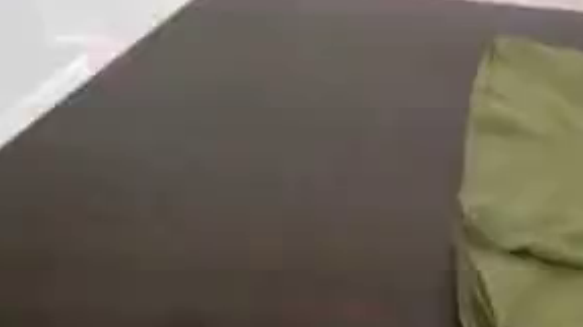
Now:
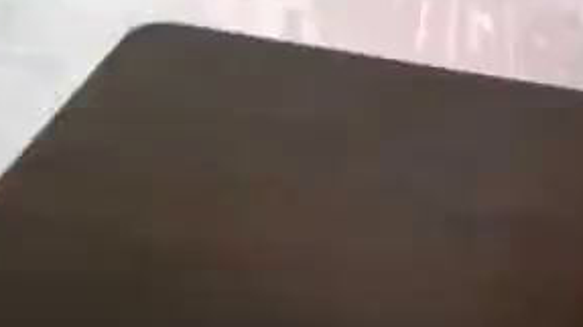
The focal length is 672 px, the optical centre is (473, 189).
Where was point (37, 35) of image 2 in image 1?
[122, 22]
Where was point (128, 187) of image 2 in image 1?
[214, 47]
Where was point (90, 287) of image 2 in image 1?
[192, 89]
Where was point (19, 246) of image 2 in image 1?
[139, 71]
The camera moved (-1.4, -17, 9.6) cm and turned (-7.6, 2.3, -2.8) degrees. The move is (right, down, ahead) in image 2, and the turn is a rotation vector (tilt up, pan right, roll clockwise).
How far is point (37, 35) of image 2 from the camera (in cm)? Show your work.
In image 1: (122, 22)
Lens distortion: small
Without the rotation = (122, 22) rotated by (7.6, -2.3, 2.8) degrees = (81, -101)
Disparity in y = -101 - 35 = -136 px
Pixels from centre = -101 - 189 = -290 px
Depth = (focal length * move down - pixels from centre * move ahead) / disparity = (672 * (-17) - (-290) * 9.6) / (-136) = (-11424 - (-2784)) / (-136) = -8640 / (-136) = 63.5 cm
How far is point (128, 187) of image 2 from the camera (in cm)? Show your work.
In image 1: (214, 47)
Lens distortion: small
Without the rotation = (214, 47) rotated by (7.6, -2.3, 2.8) degrees = (181, -67)
Disparity in y = -67 - 187 = -254 px
Pixels from centre = -67 - 189 = -256 px
Depth = (focal length * move down - pixels from centre * move ahead) / disparity = (672 * (-17) - (-256) * 9.6) / (-254) = (-11424 - (-2457.6)) / (-254) = -8966.4 / (-254) = 35.3 cm
